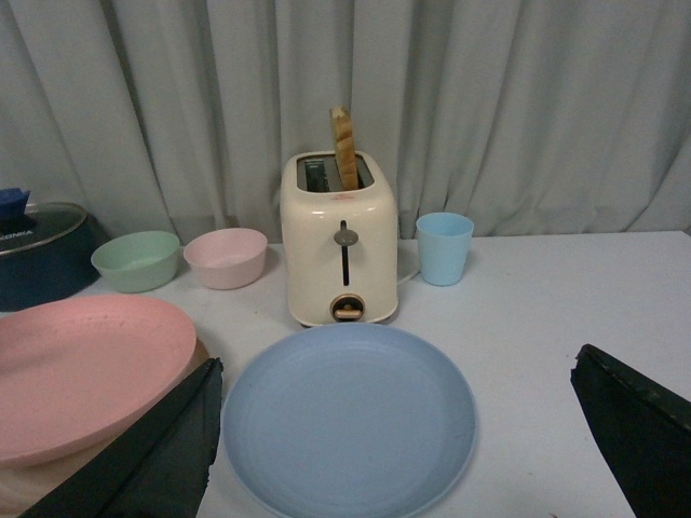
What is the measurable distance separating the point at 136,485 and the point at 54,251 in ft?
2.00

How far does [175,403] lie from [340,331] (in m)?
0.40

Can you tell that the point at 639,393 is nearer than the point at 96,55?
Yes

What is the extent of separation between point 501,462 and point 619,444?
0.32 metres

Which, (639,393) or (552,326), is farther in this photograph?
(552,326)

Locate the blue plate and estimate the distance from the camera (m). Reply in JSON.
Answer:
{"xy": [348, 421], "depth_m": 0.397}

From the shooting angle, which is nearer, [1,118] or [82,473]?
[82,473]

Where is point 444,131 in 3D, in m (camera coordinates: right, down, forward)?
(0.138, -0.187, 0.601)

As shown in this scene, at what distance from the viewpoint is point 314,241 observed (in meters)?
0.45

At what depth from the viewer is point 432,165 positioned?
0.63 meters

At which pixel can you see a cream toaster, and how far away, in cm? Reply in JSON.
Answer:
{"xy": [338, 254], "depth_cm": 45.2}

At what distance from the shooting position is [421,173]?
65.2 cm

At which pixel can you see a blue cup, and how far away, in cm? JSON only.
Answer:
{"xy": [444, 247], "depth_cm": 56.4}

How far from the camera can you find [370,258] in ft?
1.53

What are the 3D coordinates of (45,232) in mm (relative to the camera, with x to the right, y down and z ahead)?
(-403, -43, 572)

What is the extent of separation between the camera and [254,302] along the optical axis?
0.58m

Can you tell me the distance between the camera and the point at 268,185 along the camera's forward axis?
642 mm

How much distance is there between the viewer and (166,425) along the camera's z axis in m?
0.08

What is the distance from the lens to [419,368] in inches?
17.55

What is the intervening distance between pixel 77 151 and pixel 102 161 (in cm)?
3.3
